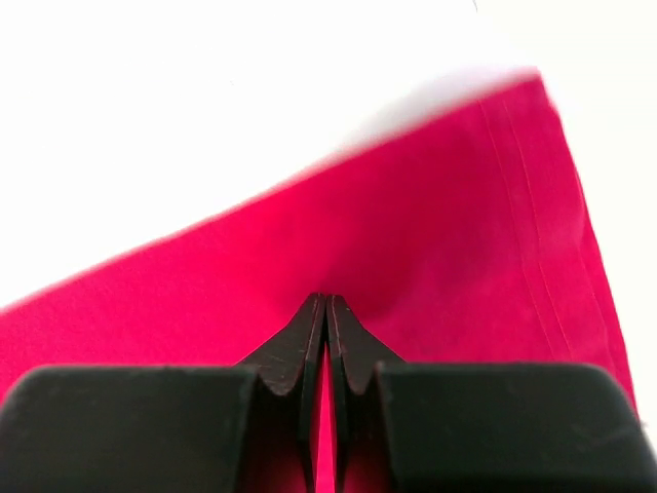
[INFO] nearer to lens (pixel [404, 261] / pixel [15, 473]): pixel [15, 473]
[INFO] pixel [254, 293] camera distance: 6.0 in
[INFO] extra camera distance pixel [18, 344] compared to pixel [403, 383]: 5.0 in
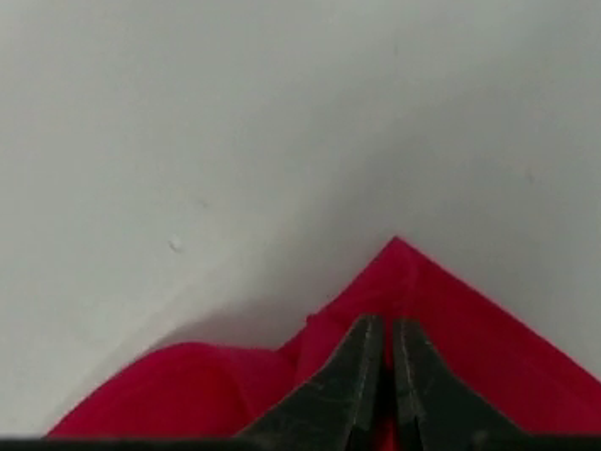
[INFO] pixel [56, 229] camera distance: 6.7 in
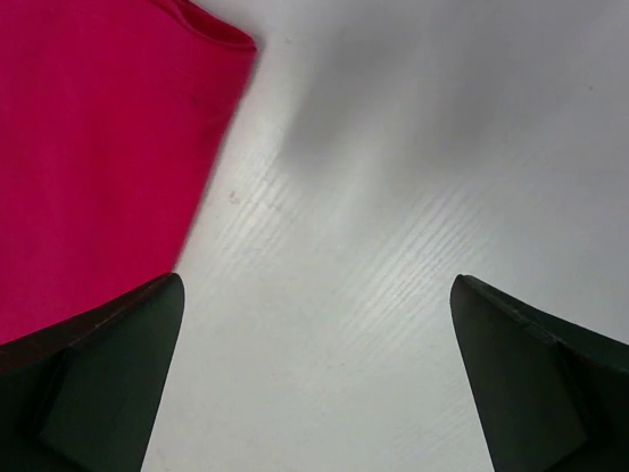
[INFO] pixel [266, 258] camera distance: 8.9 in
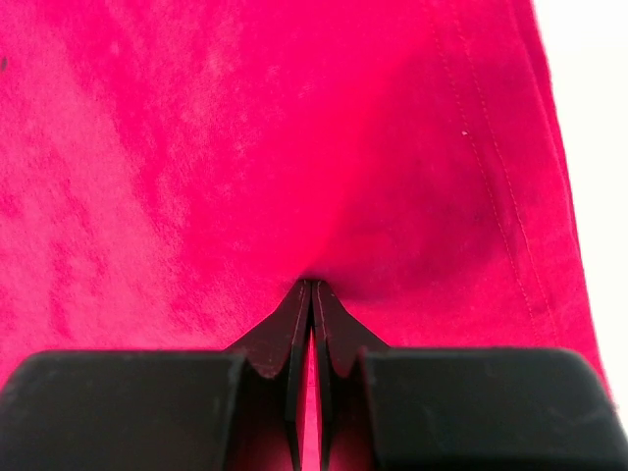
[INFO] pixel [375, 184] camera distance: 5.2 in
